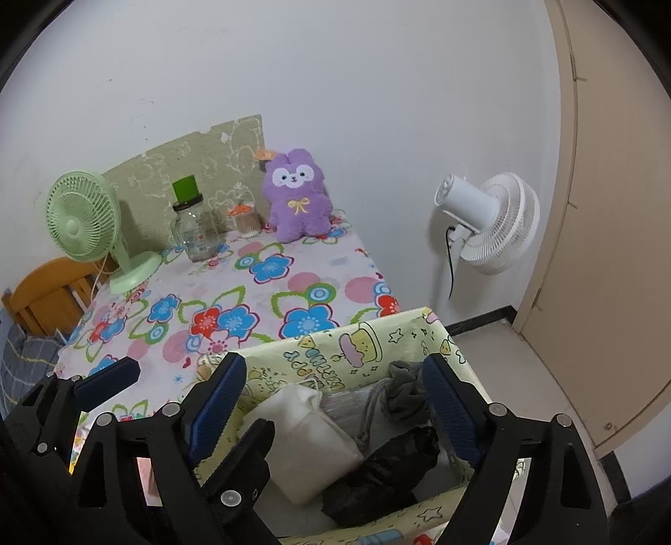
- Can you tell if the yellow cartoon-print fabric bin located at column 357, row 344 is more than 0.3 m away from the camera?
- No.
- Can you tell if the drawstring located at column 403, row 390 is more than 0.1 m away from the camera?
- Yes.
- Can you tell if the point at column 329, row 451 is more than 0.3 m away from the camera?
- No.
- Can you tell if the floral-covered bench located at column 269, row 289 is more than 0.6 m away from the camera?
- No.
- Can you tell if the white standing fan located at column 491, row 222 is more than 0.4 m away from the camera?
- Yes.
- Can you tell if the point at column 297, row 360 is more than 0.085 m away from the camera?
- Yes.
